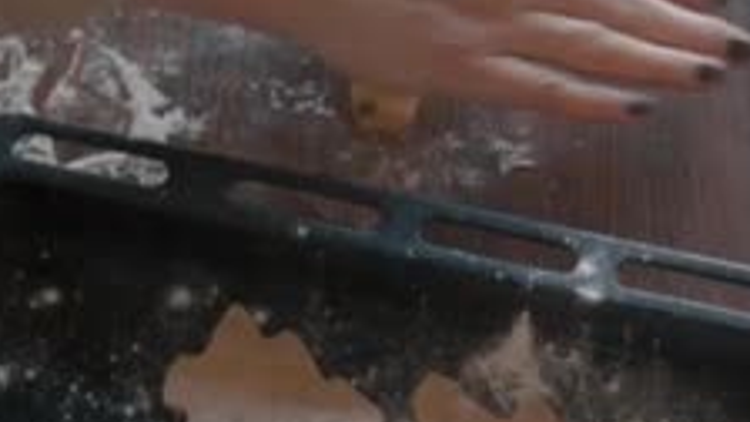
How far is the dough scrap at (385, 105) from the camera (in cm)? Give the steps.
Edge pixels: (348, 101), (418, 115)
Real size ≈ 3.9 cm
Size in pixels = √((418 - 348)² + (115 - 101)²) = 71 px
Focal length ≈ 2110 px
Distance from the camera = focal length · real size / size in pixels = 2110 · 3.9 / 71 = 115.9 cm
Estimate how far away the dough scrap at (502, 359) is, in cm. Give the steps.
Edge pixels: (520, 311), (545, 400)
Real size ≈ 4.7 cm
Size in pixels = √((545 - 520)² + (400 - 311)²) = 92 px
Distance from the camera = focal length · real size / size in pixels = 2110 · 4.7 / 92 = 107.8 cm
